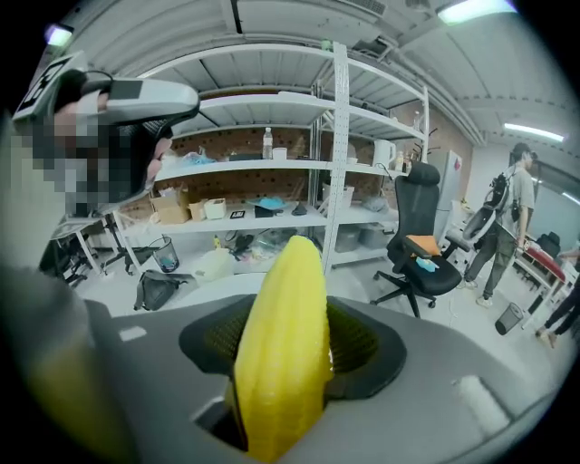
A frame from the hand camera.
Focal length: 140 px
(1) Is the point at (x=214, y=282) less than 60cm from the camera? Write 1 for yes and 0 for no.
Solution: 1
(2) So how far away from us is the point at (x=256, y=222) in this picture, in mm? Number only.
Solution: 968
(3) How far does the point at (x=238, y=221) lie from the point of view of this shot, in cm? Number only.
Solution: 96.2
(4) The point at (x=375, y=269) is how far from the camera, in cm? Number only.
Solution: 129.3
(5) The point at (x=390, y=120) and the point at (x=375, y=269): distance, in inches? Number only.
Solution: 54.9
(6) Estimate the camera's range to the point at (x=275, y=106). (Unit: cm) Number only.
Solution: 72.6
